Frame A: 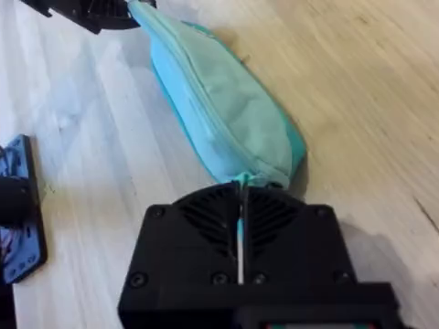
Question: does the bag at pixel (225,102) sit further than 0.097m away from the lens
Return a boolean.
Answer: true

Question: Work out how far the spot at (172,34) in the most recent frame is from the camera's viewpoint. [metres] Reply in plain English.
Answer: That's 0.259m.

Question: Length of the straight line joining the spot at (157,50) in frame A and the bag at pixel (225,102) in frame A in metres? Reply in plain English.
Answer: Roughly 0.114m in a straight line.

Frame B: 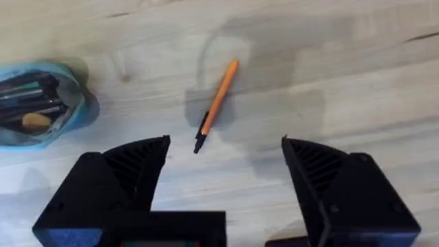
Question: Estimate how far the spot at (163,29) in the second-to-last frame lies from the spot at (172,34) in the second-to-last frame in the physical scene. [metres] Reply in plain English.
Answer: Estimated: 0.009m.

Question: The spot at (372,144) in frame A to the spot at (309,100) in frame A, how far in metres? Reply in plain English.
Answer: 0.069m

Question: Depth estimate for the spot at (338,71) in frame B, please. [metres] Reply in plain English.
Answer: Roughly 0.341m from the viewpoint.

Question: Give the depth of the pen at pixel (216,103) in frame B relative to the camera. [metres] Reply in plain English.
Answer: It's 0.349m away.

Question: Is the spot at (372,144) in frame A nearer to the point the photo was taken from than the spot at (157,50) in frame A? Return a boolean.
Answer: true

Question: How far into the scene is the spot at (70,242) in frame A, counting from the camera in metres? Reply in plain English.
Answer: About 0.405m.

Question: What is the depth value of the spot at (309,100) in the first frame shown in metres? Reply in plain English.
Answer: Roughly 0.295m from the viewpoint.

